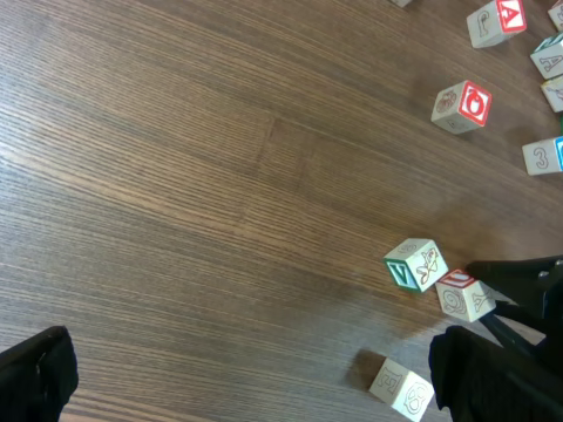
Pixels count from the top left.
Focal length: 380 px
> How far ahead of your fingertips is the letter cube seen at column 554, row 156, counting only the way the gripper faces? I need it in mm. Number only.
256
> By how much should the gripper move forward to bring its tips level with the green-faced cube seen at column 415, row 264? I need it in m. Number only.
0.168
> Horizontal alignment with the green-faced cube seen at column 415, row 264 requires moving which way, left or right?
right
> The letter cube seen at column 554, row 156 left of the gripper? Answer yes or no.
no
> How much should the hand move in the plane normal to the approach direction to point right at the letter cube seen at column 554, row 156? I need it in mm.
right by 266, down by 32
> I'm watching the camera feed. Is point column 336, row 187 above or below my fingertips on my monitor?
above
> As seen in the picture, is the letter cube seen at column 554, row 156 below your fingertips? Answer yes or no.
no
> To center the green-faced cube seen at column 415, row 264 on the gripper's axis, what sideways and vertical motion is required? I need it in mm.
right by 119, down by 88
